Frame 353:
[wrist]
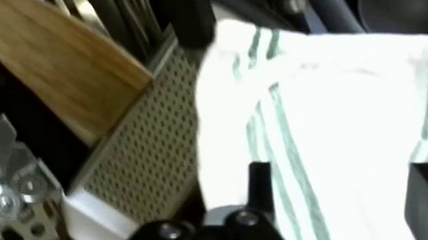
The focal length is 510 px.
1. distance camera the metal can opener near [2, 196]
29 cm
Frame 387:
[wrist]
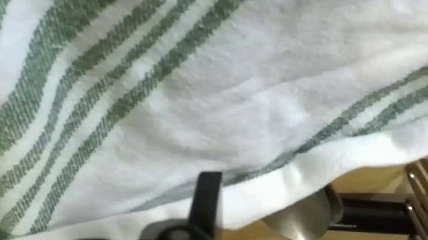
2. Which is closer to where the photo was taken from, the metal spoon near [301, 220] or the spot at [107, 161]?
the spot at [107, 161]
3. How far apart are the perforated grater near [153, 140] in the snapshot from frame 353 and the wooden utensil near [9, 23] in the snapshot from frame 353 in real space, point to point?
10 cm
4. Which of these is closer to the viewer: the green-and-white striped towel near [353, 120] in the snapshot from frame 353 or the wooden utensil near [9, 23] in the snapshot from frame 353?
the green-and-white striped towel
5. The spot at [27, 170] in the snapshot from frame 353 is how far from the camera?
30 cm
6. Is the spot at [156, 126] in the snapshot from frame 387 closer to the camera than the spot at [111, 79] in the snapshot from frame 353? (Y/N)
Y
